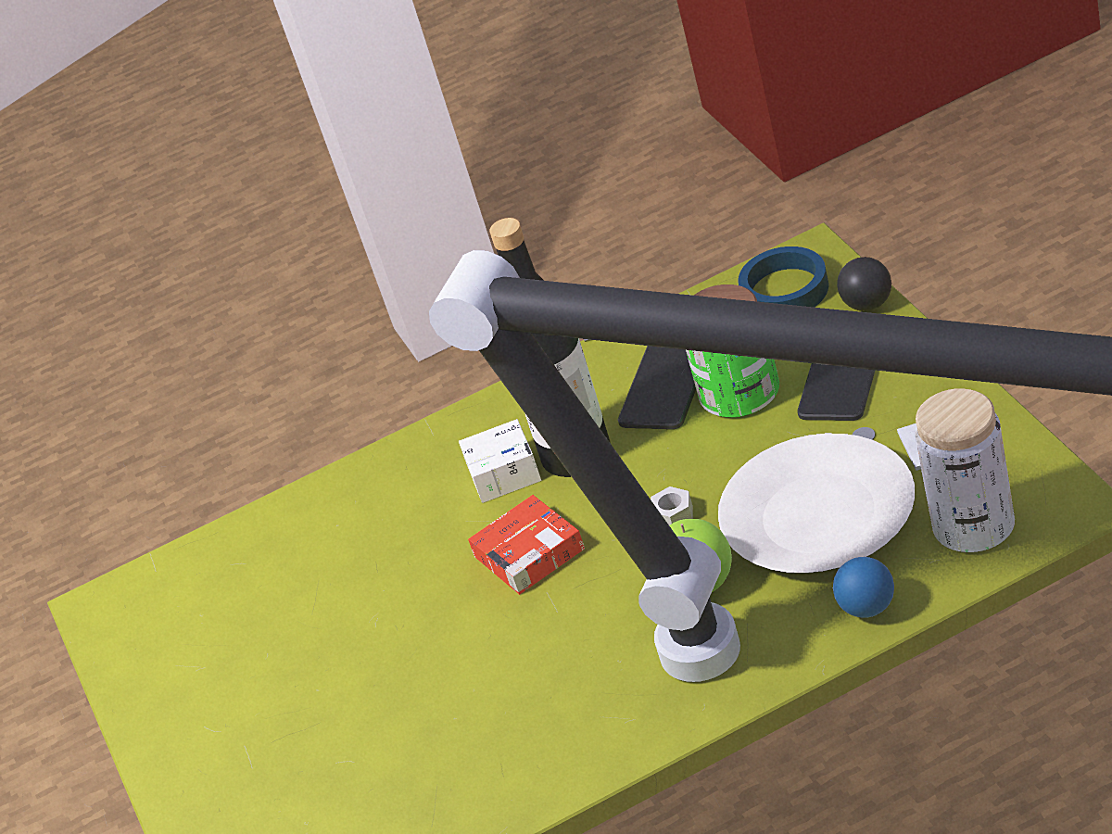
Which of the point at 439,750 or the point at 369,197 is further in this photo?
the point at 369,197

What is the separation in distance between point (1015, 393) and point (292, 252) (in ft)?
4.49

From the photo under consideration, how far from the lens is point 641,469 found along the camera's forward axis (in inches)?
94.69

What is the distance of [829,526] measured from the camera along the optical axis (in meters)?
2.27

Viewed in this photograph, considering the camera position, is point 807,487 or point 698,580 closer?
point 698,580

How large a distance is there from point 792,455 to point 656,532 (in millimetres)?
310

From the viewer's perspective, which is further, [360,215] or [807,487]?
[360,215]

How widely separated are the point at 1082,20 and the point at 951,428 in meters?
2.06

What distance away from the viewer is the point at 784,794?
115.61 inches

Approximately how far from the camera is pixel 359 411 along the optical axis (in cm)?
372.2

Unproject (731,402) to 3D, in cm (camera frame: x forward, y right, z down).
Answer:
(241.0, 18.2, -1.5)

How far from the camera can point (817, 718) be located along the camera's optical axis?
301.7 cm

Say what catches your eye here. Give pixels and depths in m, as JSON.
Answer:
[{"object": "phone", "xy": [659, 391], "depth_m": 2.478}]

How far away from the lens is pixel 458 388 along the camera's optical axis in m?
3.71

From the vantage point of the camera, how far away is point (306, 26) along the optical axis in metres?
3.37

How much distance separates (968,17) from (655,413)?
1.68 metres

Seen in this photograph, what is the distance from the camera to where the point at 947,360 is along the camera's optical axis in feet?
5.97

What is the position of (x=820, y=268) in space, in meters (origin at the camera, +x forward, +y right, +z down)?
(2.544, 0.290, -0.163)
